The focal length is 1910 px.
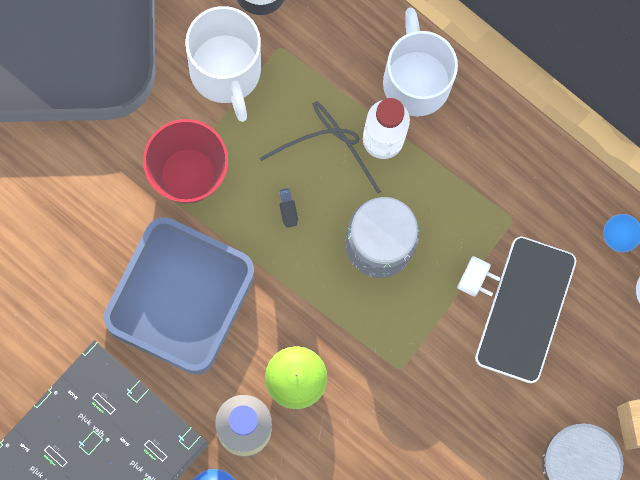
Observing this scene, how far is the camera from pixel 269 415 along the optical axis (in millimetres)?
2010

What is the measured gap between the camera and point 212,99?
215.4cm

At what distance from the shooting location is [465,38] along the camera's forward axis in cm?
311.7

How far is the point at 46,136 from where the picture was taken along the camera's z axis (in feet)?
7.047

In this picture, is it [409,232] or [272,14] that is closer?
[409,232]

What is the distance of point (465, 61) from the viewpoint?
7.145 ft

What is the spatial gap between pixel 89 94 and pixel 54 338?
0.279 metres

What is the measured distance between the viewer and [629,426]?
6.765 ft

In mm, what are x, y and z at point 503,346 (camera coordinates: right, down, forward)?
(203, 118, 2113)

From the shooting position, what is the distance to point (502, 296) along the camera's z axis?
2123 millimetres

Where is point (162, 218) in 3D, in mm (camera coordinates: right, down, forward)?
(-173, -24, 2095)

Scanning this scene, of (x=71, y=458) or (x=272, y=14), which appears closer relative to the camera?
(x=71, y=458)

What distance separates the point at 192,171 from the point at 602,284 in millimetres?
476

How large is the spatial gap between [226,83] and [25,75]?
0.245 m

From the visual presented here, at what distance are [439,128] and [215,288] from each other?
312 millimetres

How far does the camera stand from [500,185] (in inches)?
84.78

